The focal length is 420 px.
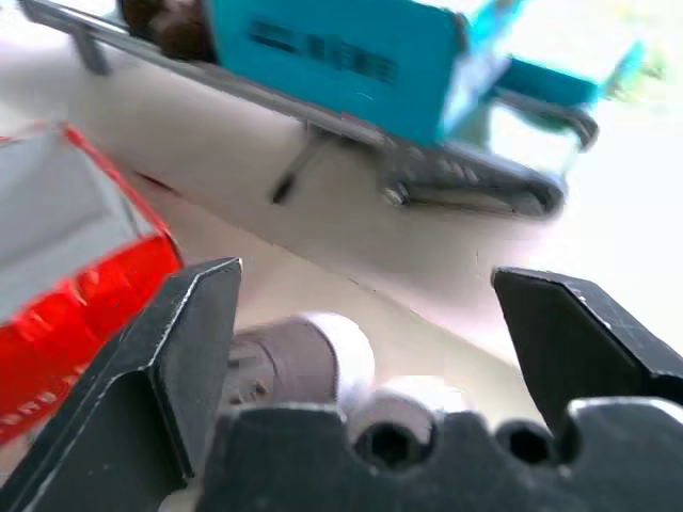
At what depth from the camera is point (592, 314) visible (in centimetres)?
6.9

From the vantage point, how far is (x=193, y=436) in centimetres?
6.8

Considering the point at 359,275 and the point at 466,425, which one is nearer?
the point at 466,425

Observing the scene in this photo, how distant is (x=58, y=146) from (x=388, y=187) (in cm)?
24.7

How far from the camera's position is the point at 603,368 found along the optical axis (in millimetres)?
66

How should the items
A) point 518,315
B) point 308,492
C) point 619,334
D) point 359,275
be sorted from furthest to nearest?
point 359,275 → point 518,315 → point 619,334 → point 308,492

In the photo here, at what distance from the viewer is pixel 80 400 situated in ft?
0.183

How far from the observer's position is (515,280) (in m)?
0.093

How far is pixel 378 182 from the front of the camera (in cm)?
35.2

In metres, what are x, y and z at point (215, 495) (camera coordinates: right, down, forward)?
(-0.013, 0.025, 0.044)

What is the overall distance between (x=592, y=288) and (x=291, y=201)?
28.6 cm

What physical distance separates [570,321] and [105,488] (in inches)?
3.01

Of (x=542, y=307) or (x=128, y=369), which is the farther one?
(x=542, y=307)

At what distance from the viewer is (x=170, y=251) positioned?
0.804 feet

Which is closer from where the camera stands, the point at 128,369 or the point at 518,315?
the point at 128,369

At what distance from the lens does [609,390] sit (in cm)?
6.5

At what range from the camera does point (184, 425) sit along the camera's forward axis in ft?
0.212

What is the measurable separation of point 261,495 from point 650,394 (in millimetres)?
55

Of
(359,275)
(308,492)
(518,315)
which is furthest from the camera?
(359,275)

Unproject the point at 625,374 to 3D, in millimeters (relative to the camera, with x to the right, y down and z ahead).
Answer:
(43, 18, 62)

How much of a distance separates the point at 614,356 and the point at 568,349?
0.034ft

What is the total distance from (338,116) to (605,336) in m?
0.300

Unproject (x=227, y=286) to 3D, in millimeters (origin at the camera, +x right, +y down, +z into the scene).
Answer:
(-23, 7, 91)
